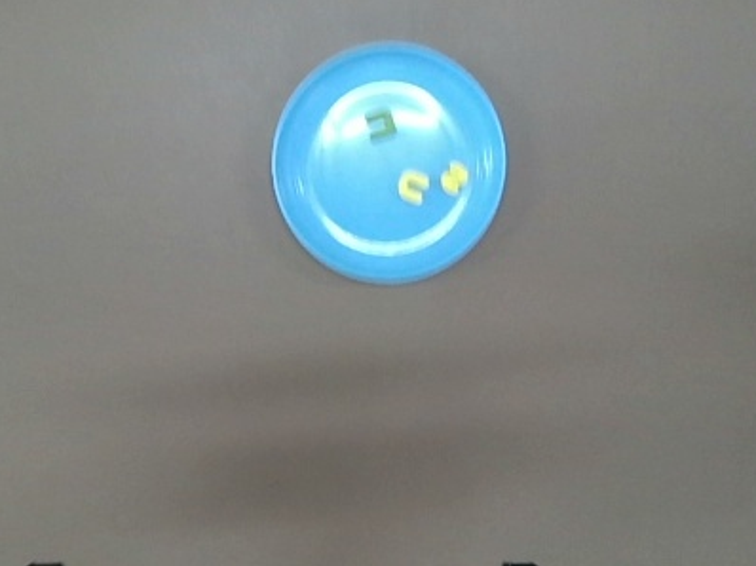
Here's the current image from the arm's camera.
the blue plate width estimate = 19.8 cm
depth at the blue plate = 63.4 cm
